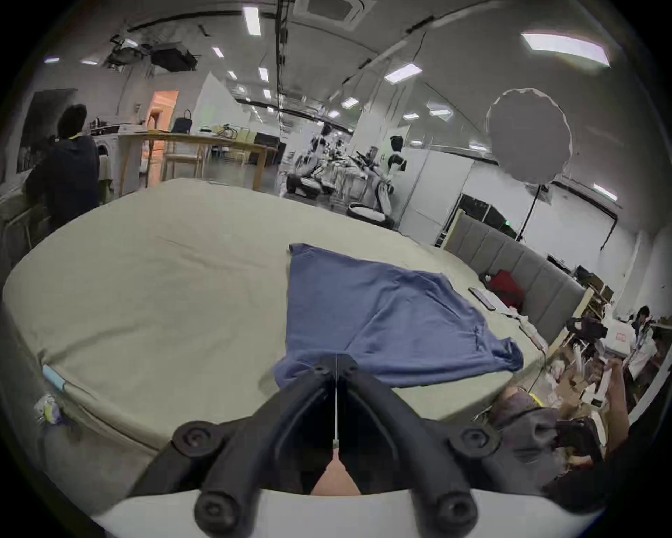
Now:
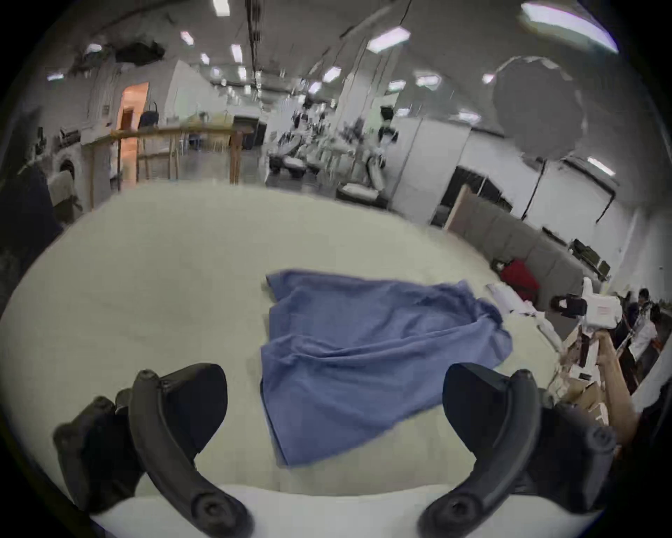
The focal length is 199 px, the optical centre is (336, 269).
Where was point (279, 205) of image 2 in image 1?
[297, 211]
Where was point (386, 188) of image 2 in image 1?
[394, 213]
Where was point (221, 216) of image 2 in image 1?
[254, 211]
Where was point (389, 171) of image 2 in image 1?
[397, 197]
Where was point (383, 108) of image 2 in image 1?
[393, 139]
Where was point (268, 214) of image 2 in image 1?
[290, 215]
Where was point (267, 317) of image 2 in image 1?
[288, 265]
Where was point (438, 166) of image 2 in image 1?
[443, 194]
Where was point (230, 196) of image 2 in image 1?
[258, 200]
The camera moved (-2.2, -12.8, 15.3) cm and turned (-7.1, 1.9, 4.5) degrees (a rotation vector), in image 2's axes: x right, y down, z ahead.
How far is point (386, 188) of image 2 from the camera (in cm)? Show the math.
Same point in image 1: (394, 213)
Lens distortion: small
Corrected for the turn = (394, 213) rotated by (7.1, -1.9, -4.5) degrees = (384, 182)
Disparity in y = 182 - 188 = -6 px, too small to triangulate
Depth by eye: about 352.4 cm
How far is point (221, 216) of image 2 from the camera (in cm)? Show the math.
Same point in image 1: (254, 211)
Lens distortion: too large to triangulate
Depth by eye: about 51.4 cm
